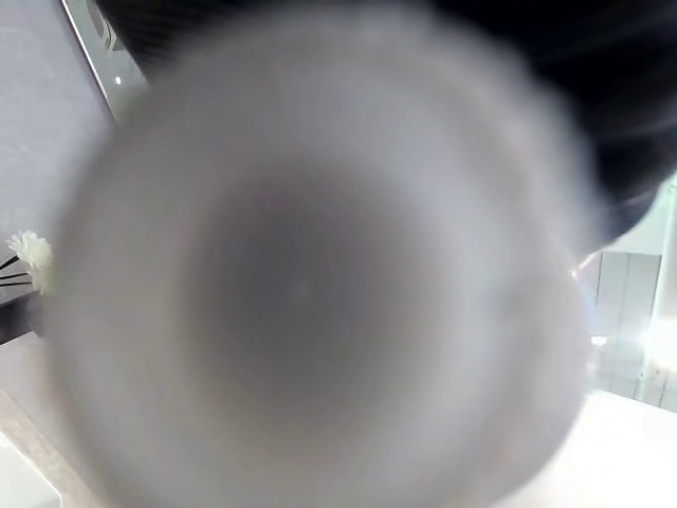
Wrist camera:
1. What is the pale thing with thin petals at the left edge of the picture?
It is a white flower.
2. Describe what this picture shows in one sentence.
A large, blurry, round grey object fills most of the view, with a dark shape above it, a white flower at the left and a bright, pale background at the right.
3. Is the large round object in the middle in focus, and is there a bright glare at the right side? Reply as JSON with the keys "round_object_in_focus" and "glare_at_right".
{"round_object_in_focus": false, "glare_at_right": true}
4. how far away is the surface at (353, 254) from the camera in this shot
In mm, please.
92 mm
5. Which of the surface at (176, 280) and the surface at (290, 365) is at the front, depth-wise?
the surface at (176, 280)
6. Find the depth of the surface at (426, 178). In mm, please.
90 mm
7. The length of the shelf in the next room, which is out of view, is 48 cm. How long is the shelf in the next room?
The shelf in the next room is 48 cm long.
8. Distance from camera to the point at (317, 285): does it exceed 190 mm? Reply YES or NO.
NO
